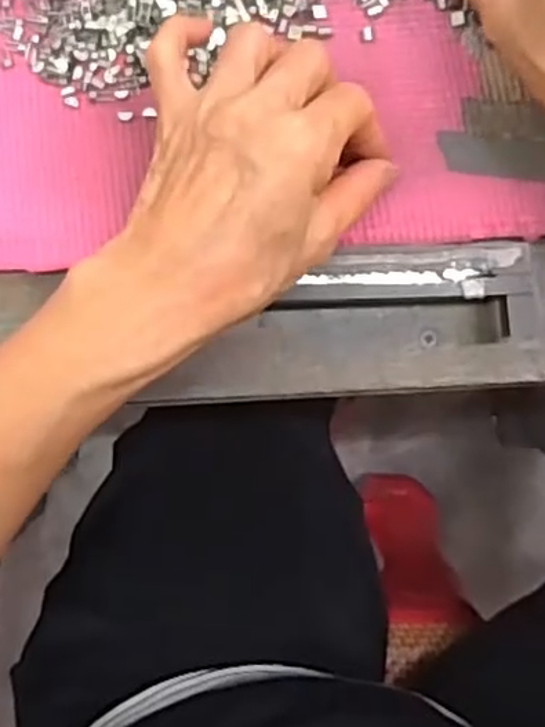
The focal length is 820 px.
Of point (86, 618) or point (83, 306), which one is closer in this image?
point (83, 306)

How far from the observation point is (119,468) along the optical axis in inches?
23.39

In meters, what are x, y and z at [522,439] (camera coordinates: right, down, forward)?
(0.300, 0.083, 1.048)

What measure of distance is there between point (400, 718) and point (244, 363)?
0.22m

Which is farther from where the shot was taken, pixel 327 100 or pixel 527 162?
pixel 527 162

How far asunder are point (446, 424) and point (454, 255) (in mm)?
741

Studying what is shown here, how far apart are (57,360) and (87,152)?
4.31 inches

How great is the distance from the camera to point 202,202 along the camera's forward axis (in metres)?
0.29

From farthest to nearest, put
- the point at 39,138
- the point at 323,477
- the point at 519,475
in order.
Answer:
the point at 519,475 → the point at 323,477 → the point at 39,138

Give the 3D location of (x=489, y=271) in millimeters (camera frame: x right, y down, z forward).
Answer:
(88, -39, 339)

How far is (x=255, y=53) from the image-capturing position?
1.011ft

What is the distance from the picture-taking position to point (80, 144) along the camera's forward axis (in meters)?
0.35

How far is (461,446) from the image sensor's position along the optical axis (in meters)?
1.06

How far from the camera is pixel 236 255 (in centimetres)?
28.7

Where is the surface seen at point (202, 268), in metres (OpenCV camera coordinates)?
(-0.025, -0.034, 0.287)

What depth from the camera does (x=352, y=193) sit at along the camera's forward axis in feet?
1.07

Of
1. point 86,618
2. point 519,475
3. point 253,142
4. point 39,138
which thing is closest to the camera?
point 253,142

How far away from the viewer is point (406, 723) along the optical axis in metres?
0.46

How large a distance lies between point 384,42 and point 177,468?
34.9 centimetres

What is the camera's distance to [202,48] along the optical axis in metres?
0.32

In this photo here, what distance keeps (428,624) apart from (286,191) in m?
0.43

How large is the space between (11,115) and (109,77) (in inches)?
1.88
